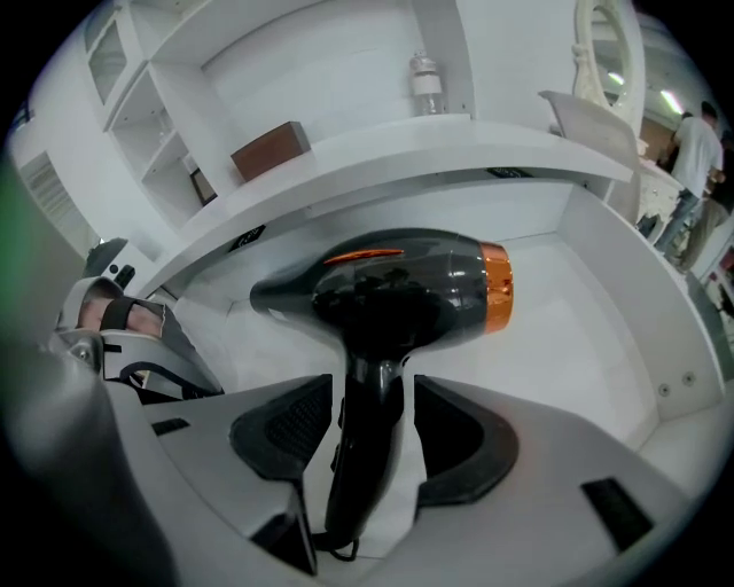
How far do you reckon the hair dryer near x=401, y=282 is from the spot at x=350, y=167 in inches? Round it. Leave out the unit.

3

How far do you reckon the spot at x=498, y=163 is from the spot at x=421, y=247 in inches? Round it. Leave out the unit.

3

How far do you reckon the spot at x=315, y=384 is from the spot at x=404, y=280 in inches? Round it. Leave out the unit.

3

